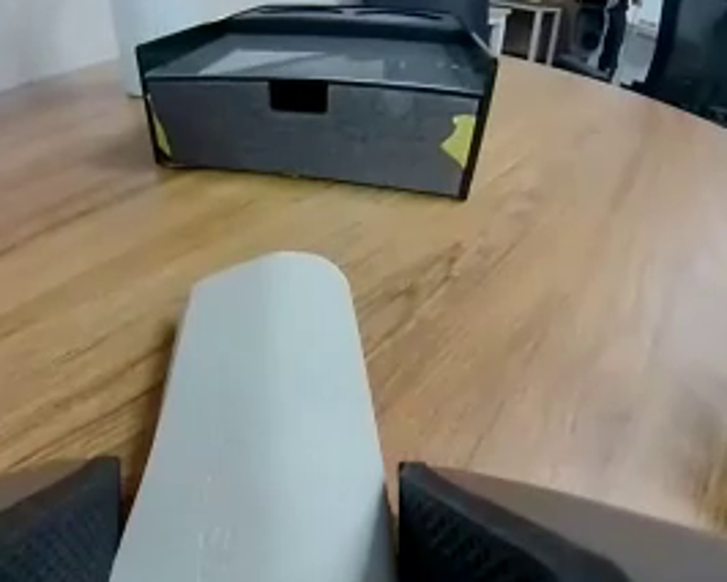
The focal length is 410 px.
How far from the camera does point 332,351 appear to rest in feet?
0.366

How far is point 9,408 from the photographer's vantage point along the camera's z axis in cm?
10.8

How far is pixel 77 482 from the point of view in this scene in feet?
0.220

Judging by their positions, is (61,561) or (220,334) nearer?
(61,561)

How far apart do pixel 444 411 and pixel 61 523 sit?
0.113 m

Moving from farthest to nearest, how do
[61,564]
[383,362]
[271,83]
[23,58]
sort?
[23,58] → [271,83] → [383,362] → [61,564]

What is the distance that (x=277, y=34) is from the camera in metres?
0.310

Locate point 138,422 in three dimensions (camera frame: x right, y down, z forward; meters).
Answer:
(-0.070, 0.044, 0.116)

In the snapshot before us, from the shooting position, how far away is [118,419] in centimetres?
11.5

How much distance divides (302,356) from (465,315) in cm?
8.7

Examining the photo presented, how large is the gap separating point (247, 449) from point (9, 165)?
1.039 ft

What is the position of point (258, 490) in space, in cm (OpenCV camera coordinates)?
(-2.1, 4.4, 8.3)

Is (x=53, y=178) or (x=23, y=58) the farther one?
(x=23, y=58)

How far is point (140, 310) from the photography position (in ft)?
0.496

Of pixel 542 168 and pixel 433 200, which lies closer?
pixel 433 200

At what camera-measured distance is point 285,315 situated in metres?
0.113

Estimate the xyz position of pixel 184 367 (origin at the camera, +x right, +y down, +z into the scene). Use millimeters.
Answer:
(-49, 22, 108)

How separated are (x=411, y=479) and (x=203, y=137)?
22.1 centimetres

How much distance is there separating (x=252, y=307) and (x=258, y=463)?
1.75 inches

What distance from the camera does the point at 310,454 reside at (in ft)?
0.300

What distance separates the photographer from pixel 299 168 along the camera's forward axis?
237 mm

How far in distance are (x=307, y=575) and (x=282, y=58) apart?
0.881 ft

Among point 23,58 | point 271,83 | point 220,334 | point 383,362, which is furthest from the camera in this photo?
point 23,58
